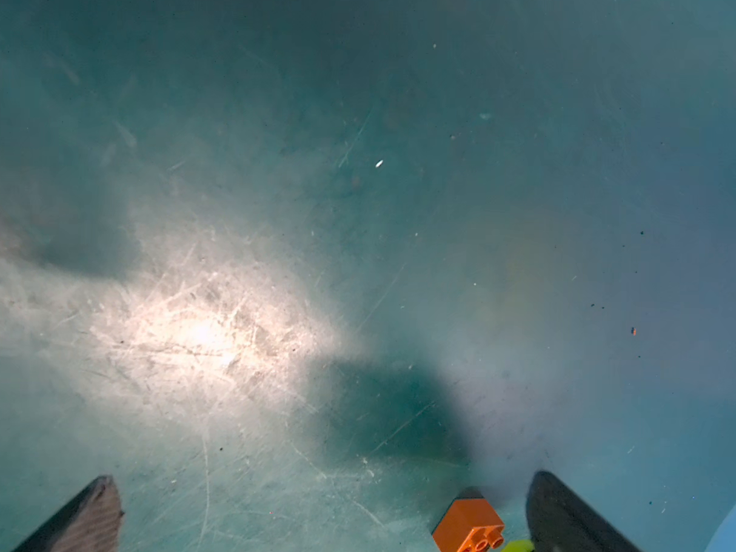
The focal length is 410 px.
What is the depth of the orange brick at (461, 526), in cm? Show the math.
Physical size ~ 3.6 cm
Opposite edges: (445, 514), (489, 549)
Size in the image = sqrt((489 - 445)**2 + (549 - 514)**2) = 56 px
Distance = focal length * physical size / size in the image = 410 * 3.6 / 56 = 26.4 cm
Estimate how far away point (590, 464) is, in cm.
31.6
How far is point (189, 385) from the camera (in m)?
0.150
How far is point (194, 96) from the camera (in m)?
0.112
